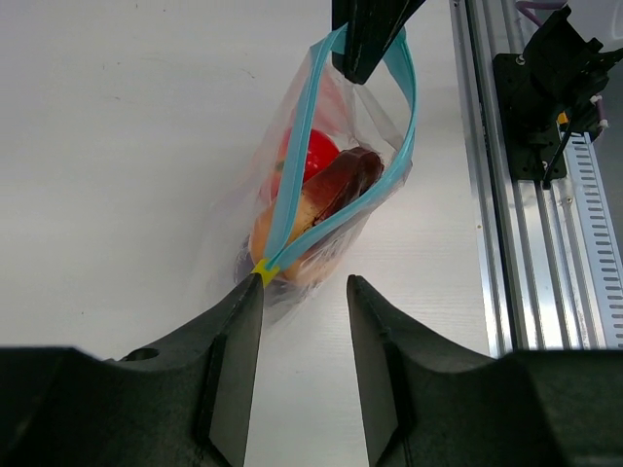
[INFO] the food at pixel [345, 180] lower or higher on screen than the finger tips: Higher
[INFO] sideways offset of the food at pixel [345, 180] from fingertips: Right by 1.6 cm
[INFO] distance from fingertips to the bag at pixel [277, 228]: 2.7 cm
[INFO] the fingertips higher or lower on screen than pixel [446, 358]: Higher
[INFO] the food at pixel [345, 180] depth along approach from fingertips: 4.9 cm
